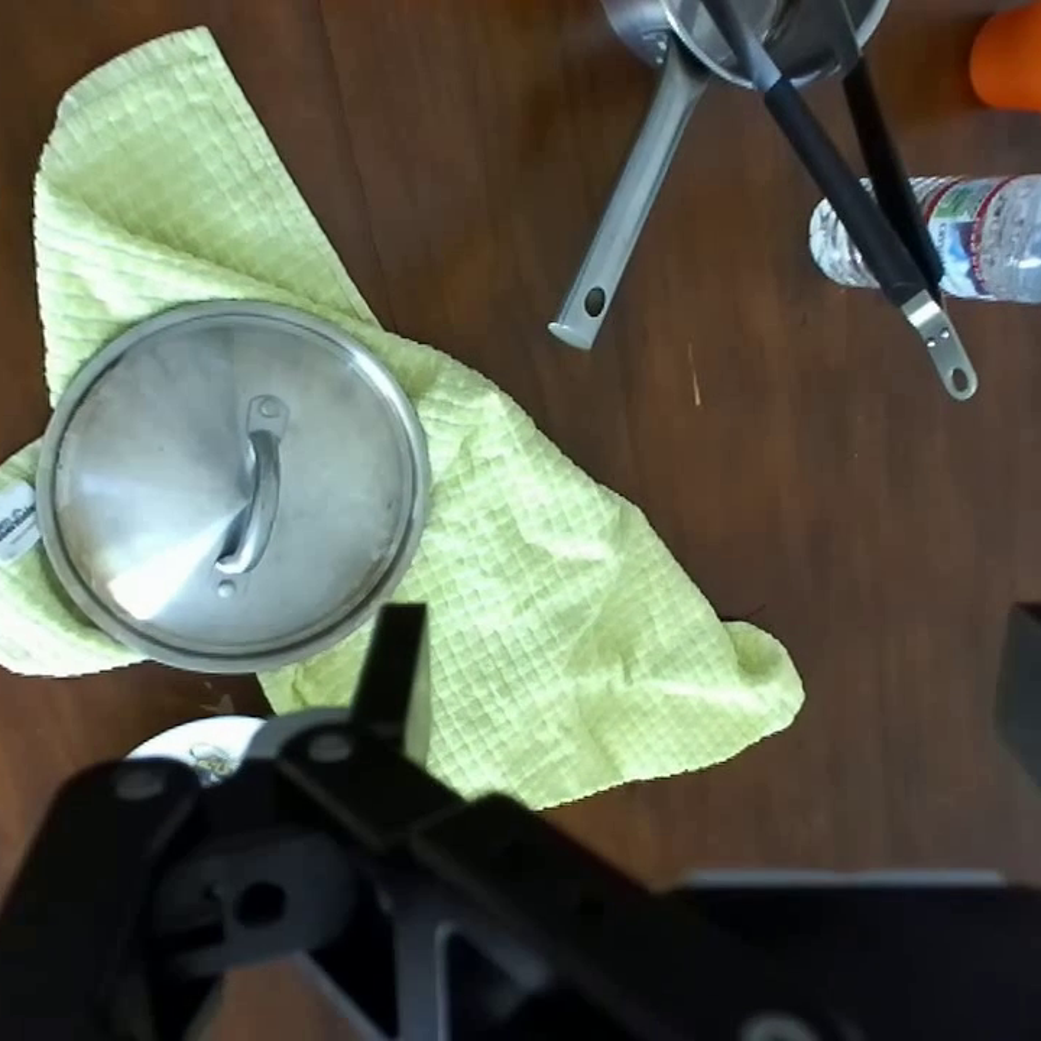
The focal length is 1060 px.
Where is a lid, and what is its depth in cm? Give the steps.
Position in the image: (230, 482)
Edge pixels: (45, 442), (419, 531)
Apparent size = √((419 − 45)² + (531 − 442)²) = 384 px
True size ≈ 18.7 cm
Depth = focal length × true size ÷ apparent size = 1060 × 18.7 ÷ 384 = 51.6 cm
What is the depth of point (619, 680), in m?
0.651
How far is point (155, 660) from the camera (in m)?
0.533
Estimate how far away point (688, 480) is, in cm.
66.7
